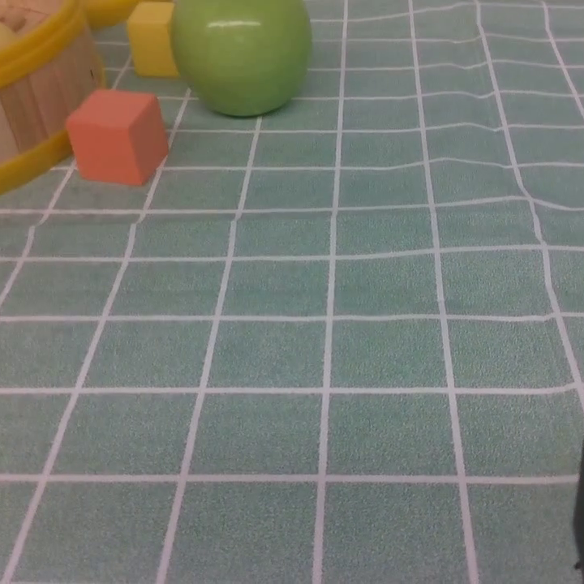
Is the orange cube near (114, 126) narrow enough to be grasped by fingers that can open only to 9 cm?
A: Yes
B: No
A
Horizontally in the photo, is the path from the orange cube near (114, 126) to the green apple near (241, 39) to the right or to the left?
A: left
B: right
B
